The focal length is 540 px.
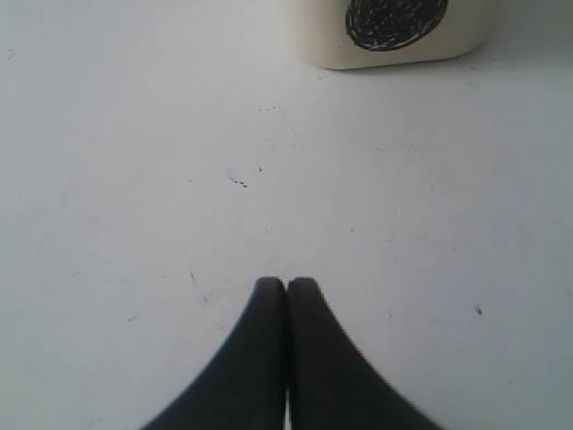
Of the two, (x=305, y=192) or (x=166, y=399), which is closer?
(x=166, y=399)

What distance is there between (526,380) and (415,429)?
189 mm

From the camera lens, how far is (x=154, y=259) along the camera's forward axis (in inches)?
11.23

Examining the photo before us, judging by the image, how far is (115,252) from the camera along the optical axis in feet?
0.952

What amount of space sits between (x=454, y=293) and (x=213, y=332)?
4.52 inches

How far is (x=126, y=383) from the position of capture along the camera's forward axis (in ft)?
0.789

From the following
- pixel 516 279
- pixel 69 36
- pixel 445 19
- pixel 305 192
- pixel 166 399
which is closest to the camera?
pixel 166 399

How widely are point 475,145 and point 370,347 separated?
15.5 centimetres

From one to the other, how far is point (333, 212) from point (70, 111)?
20.9cm

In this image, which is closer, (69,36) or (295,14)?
(295,14)

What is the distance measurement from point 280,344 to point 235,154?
0.257 m

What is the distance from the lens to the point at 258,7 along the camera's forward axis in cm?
46.8

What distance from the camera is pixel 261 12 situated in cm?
46.2

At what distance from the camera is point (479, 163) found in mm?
320

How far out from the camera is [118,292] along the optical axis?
27.3 centimetres

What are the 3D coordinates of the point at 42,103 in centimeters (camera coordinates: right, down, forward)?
(-17.8, -8.1, 38.8)

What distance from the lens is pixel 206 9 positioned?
0.473 meters

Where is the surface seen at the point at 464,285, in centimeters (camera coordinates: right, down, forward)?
(8.5, 3.3, 26.4)

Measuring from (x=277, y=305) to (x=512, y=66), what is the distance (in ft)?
1.152

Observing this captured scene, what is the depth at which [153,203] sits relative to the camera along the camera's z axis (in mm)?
313

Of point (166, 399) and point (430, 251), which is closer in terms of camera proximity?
point (166, 399)

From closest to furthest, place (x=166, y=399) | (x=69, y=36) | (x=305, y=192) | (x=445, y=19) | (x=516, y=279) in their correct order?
(x=166, y=399), (x=516, y=279), (x=305, y=192), (x=445, y=19), (x=69, y=36)

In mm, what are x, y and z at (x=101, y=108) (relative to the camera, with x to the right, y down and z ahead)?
(-132, -76, 381)
